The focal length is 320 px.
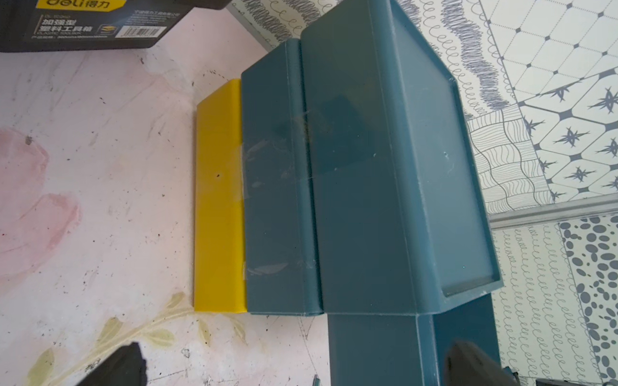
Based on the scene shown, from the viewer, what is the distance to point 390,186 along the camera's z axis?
0.622 feet

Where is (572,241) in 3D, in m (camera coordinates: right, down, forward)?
(0.611, 0.104, 0.782)

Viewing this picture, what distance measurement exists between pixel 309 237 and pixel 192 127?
0.201m

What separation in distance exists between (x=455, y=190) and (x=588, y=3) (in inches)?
14.06

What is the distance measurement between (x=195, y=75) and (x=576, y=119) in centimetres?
63.6

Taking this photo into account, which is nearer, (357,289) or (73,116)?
(357,289)

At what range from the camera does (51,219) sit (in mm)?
232

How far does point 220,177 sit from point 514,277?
2.671 feet

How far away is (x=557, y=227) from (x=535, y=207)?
0.204 ft

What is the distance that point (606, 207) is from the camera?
0.753 metres

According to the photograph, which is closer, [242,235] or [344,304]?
[344,304]

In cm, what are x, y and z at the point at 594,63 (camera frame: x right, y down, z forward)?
(41.7, -17.9, 48.4)

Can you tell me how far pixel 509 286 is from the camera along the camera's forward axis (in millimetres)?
823

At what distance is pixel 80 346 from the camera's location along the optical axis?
0.232m

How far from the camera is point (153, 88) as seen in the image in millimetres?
317

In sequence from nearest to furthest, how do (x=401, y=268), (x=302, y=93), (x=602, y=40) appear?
(x=401, y=268), (x=302, y=93), (x=602, y=40)

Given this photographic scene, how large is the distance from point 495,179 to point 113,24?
0.772 meters

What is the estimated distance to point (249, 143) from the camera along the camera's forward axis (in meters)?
0.276

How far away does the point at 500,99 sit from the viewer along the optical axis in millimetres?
557

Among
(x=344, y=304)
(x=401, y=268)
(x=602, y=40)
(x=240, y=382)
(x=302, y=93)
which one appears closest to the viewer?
(x=401, y=268)

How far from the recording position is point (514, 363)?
0.753m

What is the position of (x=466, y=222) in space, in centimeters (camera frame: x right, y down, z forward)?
(12.9, 2.2, 27.2)

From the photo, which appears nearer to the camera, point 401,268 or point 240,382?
point 401,268
